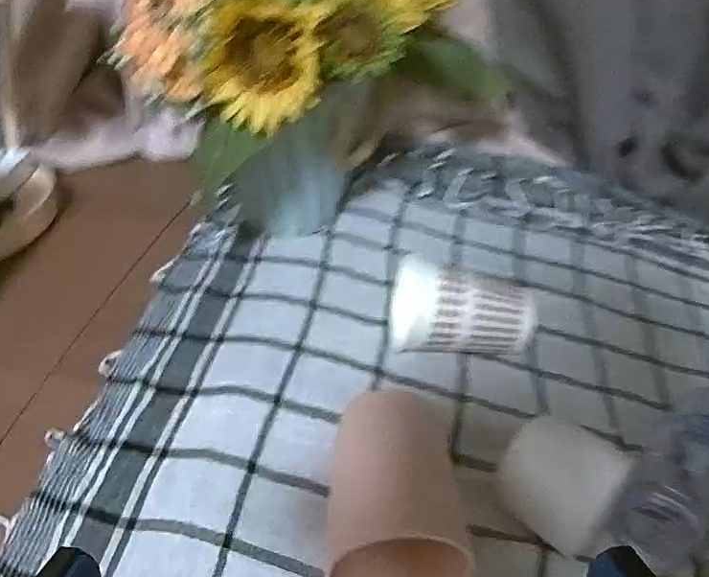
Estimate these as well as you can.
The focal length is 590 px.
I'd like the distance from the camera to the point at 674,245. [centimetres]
57.8 centimetres.
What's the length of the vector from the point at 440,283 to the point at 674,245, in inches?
13.5 inches.
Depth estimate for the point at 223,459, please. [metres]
0.344 metres.
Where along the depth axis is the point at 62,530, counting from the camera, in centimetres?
29.4 centimetres.
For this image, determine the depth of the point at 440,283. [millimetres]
401 millimetres.
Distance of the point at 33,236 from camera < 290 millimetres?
No.
